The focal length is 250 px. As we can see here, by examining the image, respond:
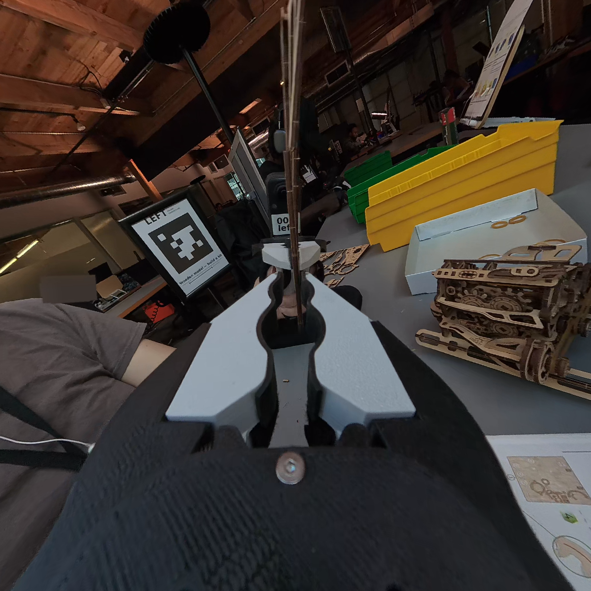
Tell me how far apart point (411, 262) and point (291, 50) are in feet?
1.11

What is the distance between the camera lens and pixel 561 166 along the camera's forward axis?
462 mm

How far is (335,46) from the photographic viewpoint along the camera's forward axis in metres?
2.06

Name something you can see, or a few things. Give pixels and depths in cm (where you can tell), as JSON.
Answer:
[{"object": "table", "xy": [425, 374], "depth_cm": 7.5}, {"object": "model", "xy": [511, 313], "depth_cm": 18.5}, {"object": "green bin", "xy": [365, 185]}, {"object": "white tray", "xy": [479, 223], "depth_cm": 42.1}, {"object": "sheet", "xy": [292, 153], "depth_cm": 13.6}]

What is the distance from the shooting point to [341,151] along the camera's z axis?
453.1cm

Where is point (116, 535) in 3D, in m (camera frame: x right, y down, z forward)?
(-0.030, 0.040, 0.042)

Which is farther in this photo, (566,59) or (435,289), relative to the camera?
(566,59)

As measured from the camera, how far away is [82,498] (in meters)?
0.05

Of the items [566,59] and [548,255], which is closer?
[548,255]

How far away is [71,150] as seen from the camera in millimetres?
4160

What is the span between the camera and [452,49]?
4.71m

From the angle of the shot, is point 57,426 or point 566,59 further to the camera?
point 566,59

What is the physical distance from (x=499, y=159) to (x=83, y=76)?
543.4cm

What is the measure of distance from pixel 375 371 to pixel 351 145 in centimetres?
462.4

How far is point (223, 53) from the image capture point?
414.0 cm

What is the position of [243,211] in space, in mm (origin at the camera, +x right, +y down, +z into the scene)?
(-320, -518, 1521)

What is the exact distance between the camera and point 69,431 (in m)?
0.31

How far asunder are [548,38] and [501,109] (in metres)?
0.87
